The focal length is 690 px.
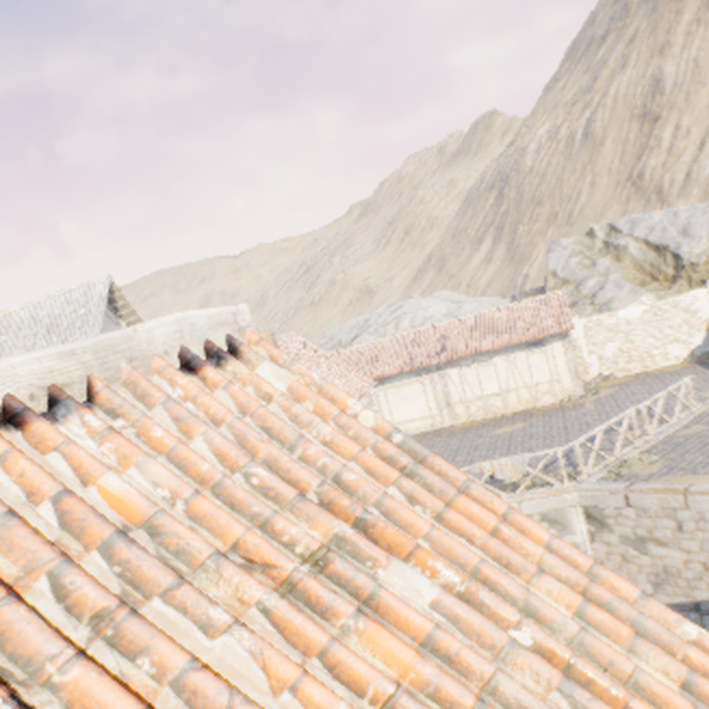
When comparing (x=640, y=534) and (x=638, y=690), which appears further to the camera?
(x=640, y=534)

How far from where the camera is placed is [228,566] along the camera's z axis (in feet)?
6.43

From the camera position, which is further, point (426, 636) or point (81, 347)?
point (81, 347)

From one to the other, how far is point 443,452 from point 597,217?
4381cm

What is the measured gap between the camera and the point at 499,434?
2723 cm

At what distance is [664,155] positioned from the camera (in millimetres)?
60555

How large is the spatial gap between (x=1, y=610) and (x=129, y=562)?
37 centimetres

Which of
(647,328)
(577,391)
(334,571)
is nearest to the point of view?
(334,571)

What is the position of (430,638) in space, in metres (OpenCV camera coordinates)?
(0.23, 0.89, 2.11)

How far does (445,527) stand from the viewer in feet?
9.21

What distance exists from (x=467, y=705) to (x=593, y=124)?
7882cm

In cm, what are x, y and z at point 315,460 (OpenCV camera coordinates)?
(-17, 44, 278)

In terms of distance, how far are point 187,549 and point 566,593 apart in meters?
1.55

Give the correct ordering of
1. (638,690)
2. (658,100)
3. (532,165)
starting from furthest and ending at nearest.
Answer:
1. (532,165)
2. (658,100)
3. (638,690)

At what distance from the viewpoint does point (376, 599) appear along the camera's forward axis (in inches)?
85.1

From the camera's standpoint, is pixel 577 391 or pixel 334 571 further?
pixel 577 391

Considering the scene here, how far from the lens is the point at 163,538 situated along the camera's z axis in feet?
6.53

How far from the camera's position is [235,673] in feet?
5.58

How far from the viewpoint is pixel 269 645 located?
5.78 feet

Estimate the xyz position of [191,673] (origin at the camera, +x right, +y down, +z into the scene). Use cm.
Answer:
(-39, 77, 159)

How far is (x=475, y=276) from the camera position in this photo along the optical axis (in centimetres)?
7669

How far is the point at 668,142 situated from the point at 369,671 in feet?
222

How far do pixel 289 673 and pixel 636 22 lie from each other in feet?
306
